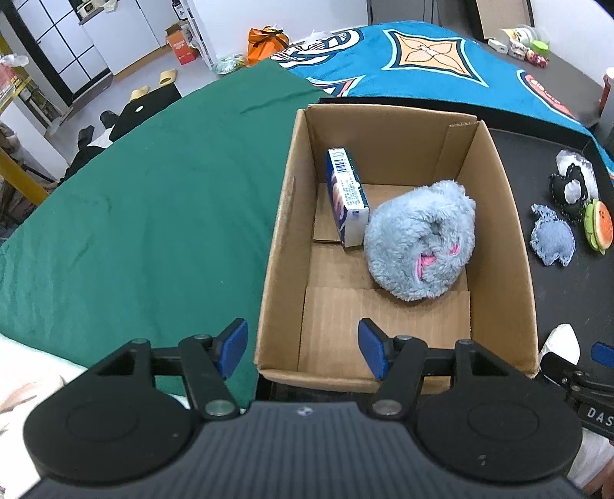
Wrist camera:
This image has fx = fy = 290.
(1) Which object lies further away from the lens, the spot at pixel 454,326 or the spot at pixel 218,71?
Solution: That would be the spot at pixel 218,71.
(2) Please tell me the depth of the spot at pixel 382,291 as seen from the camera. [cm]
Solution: The camera is 21.3 cm from the spot at pixel 382,291.
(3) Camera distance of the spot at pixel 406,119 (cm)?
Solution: It's about 19.0 cm away.
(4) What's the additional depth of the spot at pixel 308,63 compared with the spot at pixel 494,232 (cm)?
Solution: It's 25.1 cm farther away.
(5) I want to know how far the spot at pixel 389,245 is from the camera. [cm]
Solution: 17.5 cm or so.
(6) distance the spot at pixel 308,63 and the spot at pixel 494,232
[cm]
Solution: Looks like 41.9 cm.
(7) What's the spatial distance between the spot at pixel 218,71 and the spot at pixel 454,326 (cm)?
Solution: Looks like 130.2 cm.
